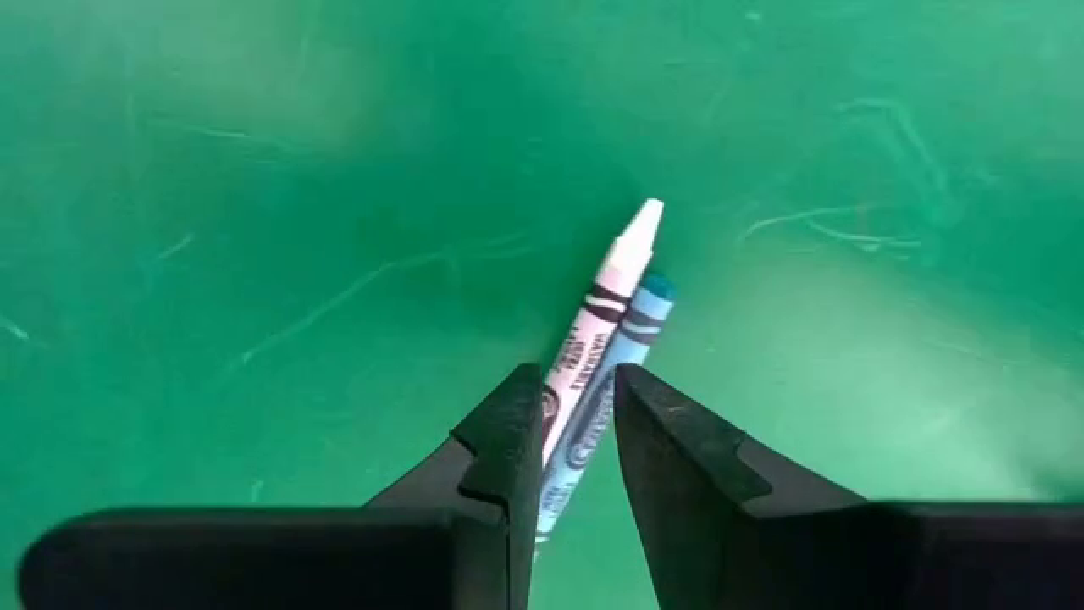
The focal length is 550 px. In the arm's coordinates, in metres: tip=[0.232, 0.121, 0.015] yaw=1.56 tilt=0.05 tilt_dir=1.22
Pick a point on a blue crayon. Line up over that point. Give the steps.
Blue crayon: at (625, 339)
Spot straight below the gripper: (585, 365)
Offset right in the image ≈ 0.009 m
Offset up in the image ≈ 0.005 m
Image right, in the arm's axes = (cos(yaw), sin(yaw)) = (cos(1.56), sin(1.56)) = (0.011, 1.000)
Image up, in the arm's axes = (-sin(yaw), cos(yaw)) = (-1.000, 0.011)
Move = offset right * image right + offset up * image up = 0.009 * (0.011, 1.000) + 0.005 * (-1.000, 0.011) = (-0.005, 0.009) m
New position = tip + move = (0.232, 0.121) + (-0.005, 0.009) = (0.227, 0.130) m
Length of the move = sqrt((-0.005)^2 + 0.009^2) = 0.010 m
Lined up to begin with (within 0.02 m)? 0.010 < 0.02, so yes
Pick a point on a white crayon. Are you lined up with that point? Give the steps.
White crayon: at (605, 312)
Spot straight below the gripper: (585, 365)
Offset right in the image ≈ 0.004 m
Offset up in the image ≈ 0.012 m
Image right, in the arm's axes = (cos(yaw), sin(yaw)) = (cos(1.56), sin(1.56)) = (0.011, 1.000)
Image up, in the arm's axes = (-sin(yaw), cos(yaw)) = (-1.000, 0.011)
Move = offset right * image right + offset up * image up = 0.004 * (0.011, 1.000) + 0.012 * (-1.000, 0.011) = (-0.012, 0.004) m
New position = tip + move = (0.232, 0.121) + (-0.012, 0.004) = (0.220, 0.125) m
Length of the move = sqrt((-0.012)^2 + 0.004^2) = 0.013 m
Lined up (within 0.02 m)? 0.013 < 0.02, so yes
